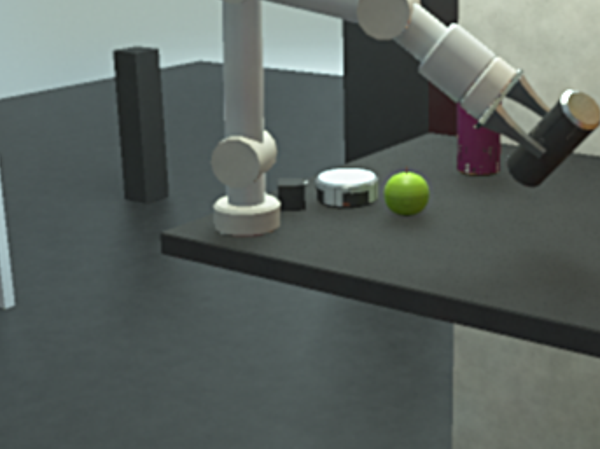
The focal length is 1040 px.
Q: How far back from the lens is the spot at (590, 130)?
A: About 3.7 ft.
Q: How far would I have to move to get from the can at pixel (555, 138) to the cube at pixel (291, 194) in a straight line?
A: About 1.3 ft.
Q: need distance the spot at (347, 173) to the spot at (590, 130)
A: About 1.3 ft.
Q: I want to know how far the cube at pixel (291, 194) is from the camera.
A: About 4.6 ft.
